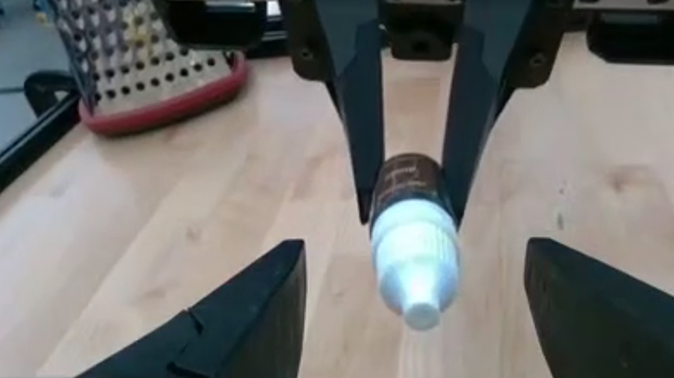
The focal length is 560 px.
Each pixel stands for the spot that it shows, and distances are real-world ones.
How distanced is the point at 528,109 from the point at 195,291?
26.1 cm

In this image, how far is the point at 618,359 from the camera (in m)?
0.074

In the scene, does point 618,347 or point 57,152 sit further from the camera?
point 57,152

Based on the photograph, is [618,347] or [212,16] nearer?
[618,347]

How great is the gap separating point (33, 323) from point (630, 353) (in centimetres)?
34.0

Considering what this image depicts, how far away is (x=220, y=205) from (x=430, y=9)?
9.66 inches

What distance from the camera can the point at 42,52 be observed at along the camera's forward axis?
351.3cm

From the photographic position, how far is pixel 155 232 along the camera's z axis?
0.376 m

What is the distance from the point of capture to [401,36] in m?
0.188

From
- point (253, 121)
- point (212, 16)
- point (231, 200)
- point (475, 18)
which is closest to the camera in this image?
point (475, 18)

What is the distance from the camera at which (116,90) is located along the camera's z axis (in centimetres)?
47.2

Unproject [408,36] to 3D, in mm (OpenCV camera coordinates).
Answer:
(24, -52, 187)

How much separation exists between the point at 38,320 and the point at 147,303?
2.60 inches

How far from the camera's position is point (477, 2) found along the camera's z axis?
14.5 cm

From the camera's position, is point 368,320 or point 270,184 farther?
point 270,184

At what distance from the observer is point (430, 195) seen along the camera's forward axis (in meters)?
0.115

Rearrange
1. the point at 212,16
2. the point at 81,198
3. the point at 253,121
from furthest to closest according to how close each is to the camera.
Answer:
the point at 253,121, the point at 81,198, the point at 212,16

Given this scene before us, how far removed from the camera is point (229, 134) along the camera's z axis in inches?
18.16

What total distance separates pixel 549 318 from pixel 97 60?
451 millimetres

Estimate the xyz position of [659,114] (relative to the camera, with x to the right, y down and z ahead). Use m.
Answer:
(0.218, -0.050, 0.363)

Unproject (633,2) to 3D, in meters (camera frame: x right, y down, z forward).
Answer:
(0.089, -0.056, 0.159)

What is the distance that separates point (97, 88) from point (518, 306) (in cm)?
38.0

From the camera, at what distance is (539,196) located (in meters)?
0.324
